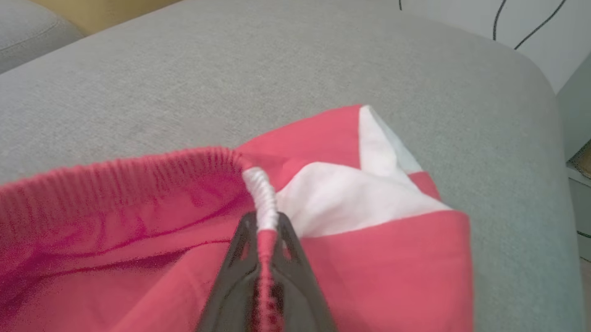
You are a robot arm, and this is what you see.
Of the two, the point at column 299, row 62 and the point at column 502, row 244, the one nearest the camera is the point at column 502, row 244.
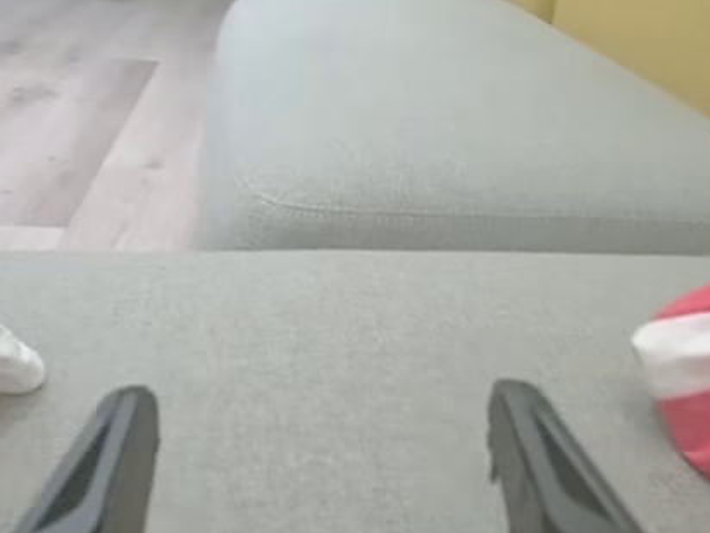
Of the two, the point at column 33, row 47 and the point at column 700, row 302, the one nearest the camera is the point at column 700, row 302.
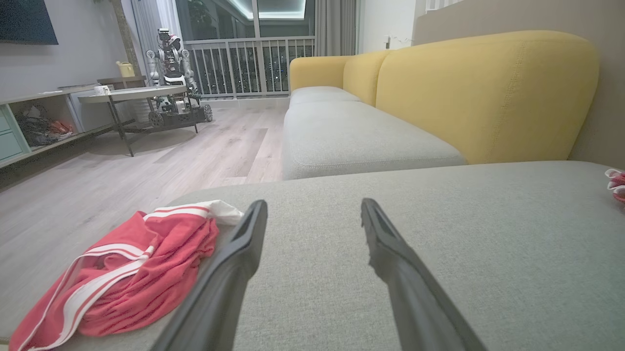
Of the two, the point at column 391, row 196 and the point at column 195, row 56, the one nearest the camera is the point at column 391, row 196.
